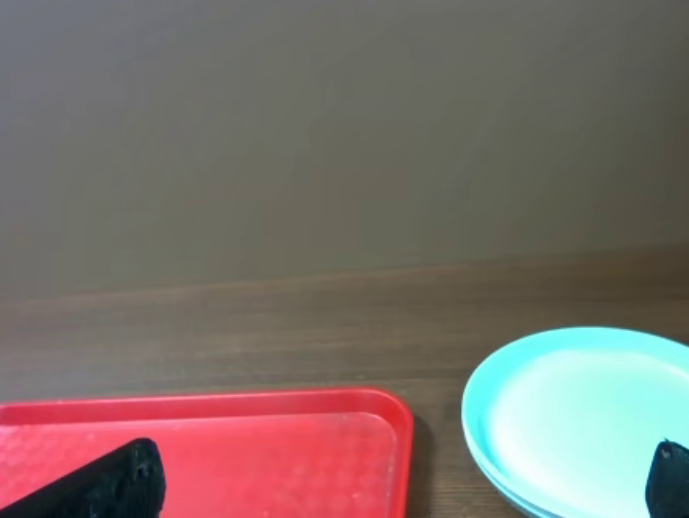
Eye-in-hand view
Input: Operator question: is the pale turquoise plate near <582, 392> on the right of the gripper?
Output: yes
Input: tcp to the pale turquoise plate near <582, 392> along the approach axis, how far
Roughly is fine. Tell me briefly.
Output: About 23 centimeters.
